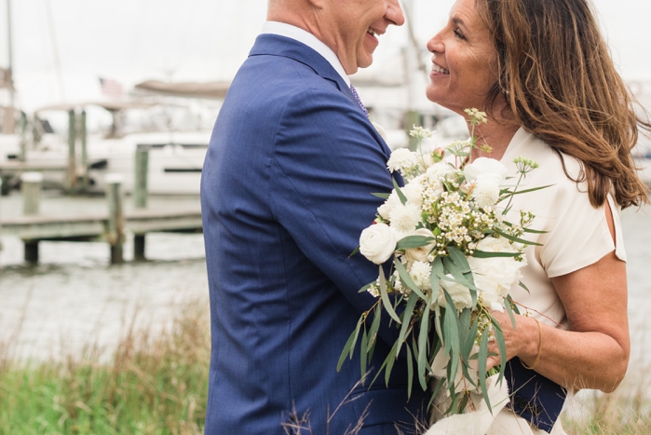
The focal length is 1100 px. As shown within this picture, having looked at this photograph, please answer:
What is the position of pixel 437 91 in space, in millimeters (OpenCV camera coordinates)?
(256, -290, 2556)

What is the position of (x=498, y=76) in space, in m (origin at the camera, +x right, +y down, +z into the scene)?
(0.38, -0.31, 2.47)

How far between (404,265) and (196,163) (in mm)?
29091

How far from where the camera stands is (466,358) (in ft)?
6.32

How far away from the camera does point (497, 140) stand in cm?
254

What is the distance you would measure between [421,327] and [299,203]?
13.0 inches

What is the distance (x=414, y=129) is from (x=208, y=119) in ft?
116

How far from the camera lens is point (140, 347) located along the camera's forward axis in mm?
7114

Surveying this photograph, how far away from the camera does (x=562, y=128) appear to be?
235cm

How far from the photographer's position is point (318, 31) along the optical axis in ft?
7.67

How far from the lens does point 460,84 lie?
249cm

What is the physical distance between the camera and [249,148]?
2128mm

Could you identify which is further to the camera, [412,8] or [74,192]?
[74,192]

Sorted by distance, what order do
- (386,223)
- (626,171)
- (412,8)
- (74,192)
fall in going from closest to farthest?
1. (386,223)
2. (626,171)
3. (412,8)
4. (74,192)

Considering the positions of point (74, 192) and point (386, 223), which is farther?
point (74, 192)

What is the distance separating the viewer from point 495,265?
194cm

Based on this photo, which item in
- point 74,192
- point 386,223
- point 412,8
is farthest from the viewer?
point 74,192

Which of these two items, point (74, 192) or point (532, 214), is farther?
point (74, 192)

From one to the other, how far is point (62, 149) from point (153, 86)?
6142 mm

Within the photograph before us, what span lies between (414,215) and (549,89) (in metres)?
0.64

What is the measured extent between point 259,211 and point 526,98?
0.66 m

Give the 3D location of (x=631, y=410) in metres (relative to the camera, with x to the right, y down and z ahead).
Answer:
(1.34, 0.85, 5.06)

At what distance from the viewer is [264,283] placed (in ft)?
7.19
